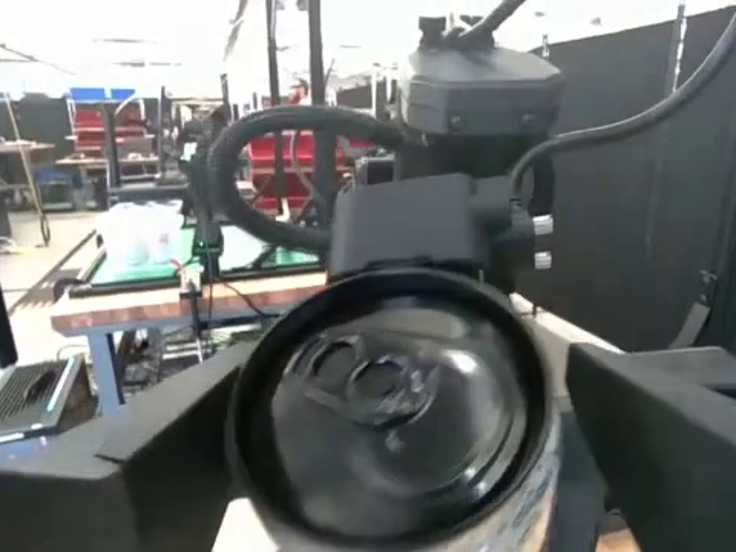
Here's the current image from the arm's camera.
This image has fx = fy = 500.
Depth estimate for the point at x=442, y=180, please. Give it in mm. Maybe 154 millimetres.
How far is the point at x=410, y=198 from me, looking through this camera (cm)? 15.2 centimetres.
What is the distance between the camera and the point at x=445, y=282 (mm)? 103 millimetres from the camera.
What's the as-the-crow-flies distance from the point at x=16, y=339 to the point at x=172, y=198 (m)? Looks like 1.557 metres.
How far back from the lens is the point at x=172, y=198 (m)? That's 2.082 metres.
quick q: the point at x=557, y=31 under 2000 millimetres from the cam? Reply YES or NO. NO
